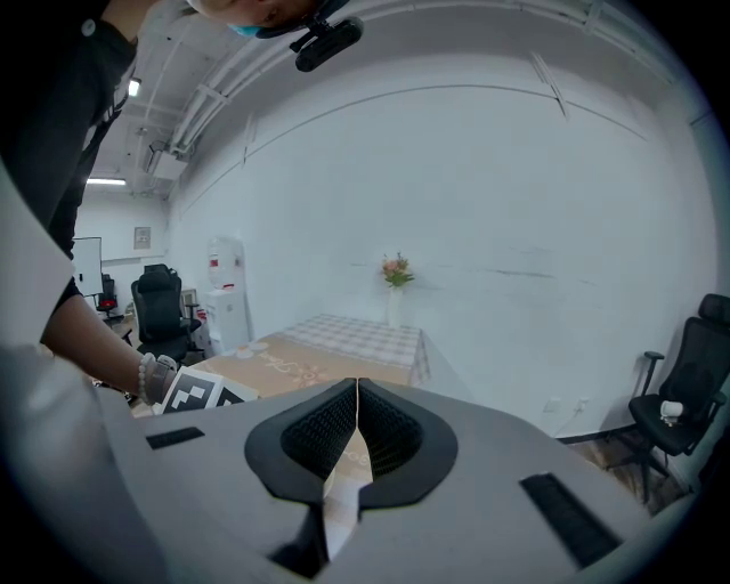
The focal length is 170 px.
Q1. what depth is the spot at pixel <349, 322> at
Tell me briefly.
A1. Maybe 88.1cm.

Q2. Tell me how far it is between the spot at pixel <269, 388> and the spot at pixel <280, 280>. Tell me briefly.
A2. Best guess: 90.6cm.

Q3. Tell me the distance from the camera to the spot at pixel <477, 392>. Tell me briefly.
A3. 73.2cm, roughly.

